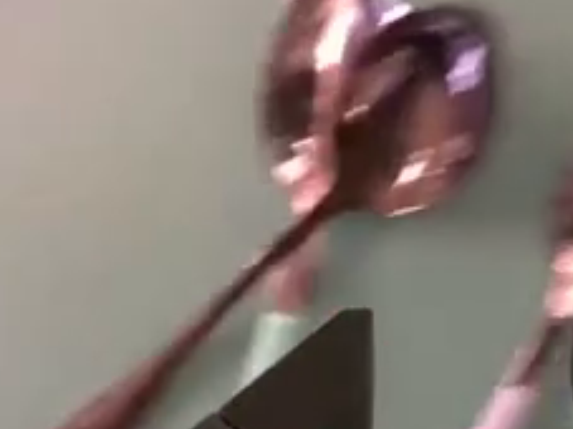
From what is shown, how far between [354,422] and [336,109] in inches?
4.70

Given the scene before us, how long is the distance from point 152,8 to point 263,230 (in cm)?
6.9

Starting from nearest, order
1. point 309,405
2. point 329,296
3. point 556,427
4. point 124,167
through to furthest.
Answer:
point 309,405, point 556,427, point 329,296, point 124,167

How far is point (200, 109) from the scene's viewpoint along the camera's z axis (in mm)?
225

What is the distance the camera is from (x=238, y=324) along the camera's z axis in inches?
8.76

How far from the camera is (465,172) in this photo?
19.4 centimetres

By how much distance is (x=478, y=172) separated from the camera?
195 mm

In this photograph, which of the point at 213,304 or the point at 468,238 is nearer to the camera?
the point at 468,238

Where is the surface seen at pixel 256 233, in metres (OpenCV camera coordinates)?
(-0.007, 0.005, 0.220)

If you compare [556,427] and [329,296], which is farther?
[329,296]

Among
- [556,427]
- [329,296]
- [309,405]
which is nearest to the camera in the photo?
[309,405]

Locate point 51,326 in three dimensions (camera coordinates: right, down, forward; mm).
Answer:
(-66, 32, 247)

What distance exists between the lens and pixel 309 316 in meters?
0.214

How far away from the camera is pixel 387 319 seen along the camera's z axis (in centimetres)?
20.5

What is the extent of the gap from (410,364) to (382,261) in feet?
0.088

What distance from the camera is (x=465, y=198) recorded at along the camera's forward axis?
0.196 metres

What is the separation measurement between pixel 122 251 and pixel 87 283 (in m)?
0.015

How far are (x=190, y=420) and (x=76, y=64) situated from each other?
4.11 inches

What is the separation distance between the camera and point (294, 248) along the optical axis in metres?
0.209

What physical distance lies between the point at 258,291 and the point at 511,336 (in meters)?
0.067

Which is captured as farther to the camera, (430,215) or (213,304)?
(213,304)

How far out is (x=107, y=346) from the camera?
0.239 metres

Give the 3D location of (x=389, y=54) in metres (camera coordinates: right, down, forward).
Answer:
(0.025, -0.038, 0.192)
